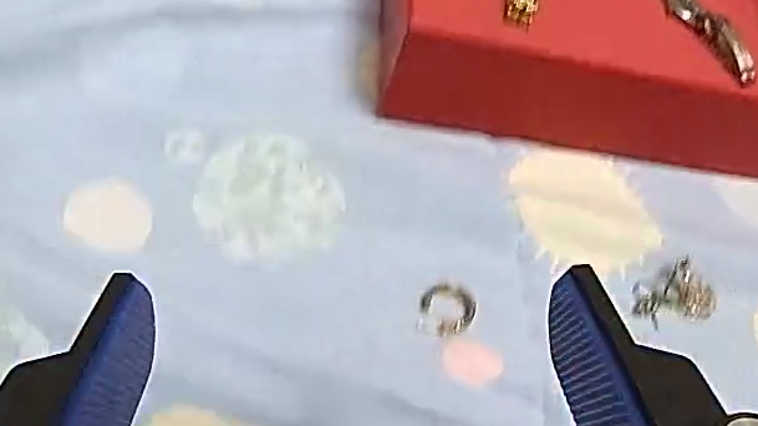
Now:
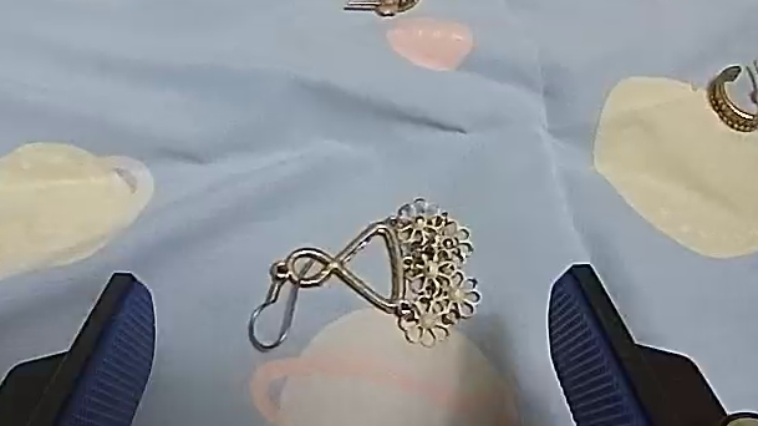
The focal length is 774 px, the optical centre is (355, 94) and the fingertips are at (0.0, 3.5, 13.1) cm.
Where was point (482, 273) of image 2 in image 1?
out of view
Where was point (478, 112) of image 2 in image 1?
[495, 422]
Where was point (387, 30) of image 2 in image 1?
[442, 350]
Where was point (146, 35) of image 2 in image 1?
[269, 331]
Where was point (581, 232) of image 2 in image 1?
out of view
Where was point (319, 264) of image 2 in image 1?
out of view
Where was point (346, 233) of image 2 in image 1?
out of view
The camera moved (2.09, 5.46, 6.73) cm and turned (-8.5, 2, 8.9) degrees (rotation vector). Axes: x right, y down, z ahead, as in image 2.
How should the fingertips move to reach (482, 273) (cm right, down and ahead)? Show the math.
Match in image 1: out of view, so can't triangulate
Depth: about 14.4 cm
Right of the camera = (x - centre x) * depth / focal length = (482 - 355) * 14.4 / 774 = 2.4 cm
Down from the camera = (y - centre y) * depth / focal length = (273 - 94) * 14.4 / 774 = 3.3 cm
Offset = (right, down, depth) - fingertips = (2.4, 3.3, 14.4) - (0.0, 3.5, 13.1) = (2.4, -0.2, 1.3) cm
Would the fingertips close on that exact spot? maybe
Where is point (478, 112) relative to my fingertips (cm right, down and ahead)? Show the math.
Match in image 1: (495, 422)
Lens distortion: too large to triangulate
Depth: about 16.5 cm
Right of the camera = (x - centre x) * depth / focal length = (478 - 355) * 16.5 / 774 = 2.6 cm
Down from the camera = (y - centre y) * depth / focal length = (112 - 94) * 16.5 / 774 = 0.4 cm
Offset = (right, down, depth) - fingertips = (2.6, 0.4, 16.5) - (0.0, 3.5, 13.1) = (2.6, -3.1, 3.4) cm
Would the fingertips close on that exact spot? no
